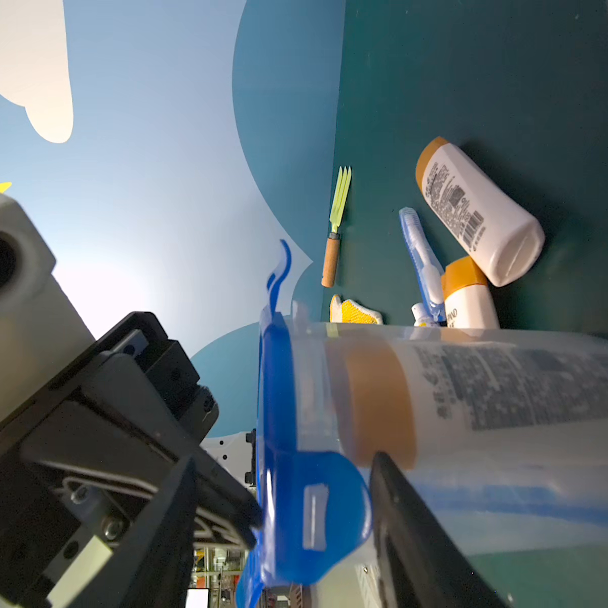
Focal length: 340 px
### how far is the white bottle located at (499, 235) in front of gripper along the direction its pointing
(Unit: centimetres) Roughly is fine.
About 10 centimetres, forward only.

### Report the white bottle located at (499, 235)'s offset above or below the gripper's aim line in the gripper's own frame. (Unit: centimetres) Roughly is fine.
Shift 3 centimetres up.

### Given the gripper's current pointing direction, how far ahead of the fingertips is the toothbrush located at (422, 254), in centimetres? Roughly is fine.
Estimated 19 centimetres.

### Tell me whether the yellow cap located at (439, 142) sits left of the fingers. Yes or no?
no

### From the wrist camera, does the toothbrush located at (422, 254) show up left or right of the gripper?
It's right for the toothbrush located at (422, 254).

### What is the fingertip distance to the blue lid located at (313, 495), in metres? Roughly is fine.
About 0.01 metres.

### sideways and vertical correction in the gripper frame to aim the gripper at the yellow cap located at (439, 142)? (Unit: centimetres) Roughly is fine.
Go 11 centimetres to the right and 6 centimetres up.

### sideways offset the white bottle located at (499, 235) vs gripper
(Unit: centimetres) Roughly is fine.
Around 11 centimetres to the right.

